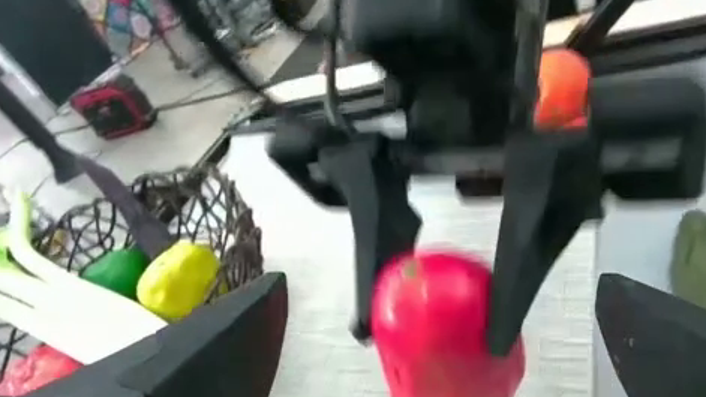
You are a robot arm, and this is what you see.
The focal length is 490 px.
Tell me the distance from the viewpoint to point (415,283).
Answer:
From the viewpoint of this photo, point (415,283) is 16.4 centimetres away.
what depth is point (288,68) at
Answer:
The depth of point (288,68) is 336.5 centimetres.
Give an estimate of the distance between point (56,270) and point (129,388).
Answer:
The distance from point (56,270) to point (129,388) is 44.9 centimetres.
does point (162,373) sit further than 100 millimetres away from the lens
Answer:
No.
